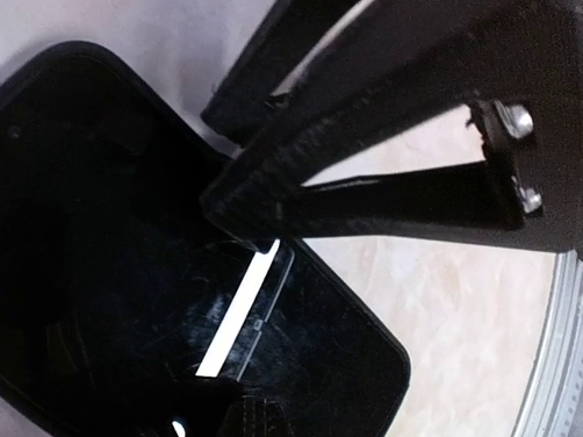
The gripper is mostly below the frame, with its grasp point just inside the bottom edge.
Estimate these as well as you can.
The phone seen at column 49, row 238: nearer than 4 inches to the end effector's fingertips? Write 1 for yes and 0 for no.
1
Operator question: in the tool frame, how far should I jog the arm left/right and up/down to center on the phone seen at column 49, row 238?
left by 1.7 inches, then up by 1.9 inches
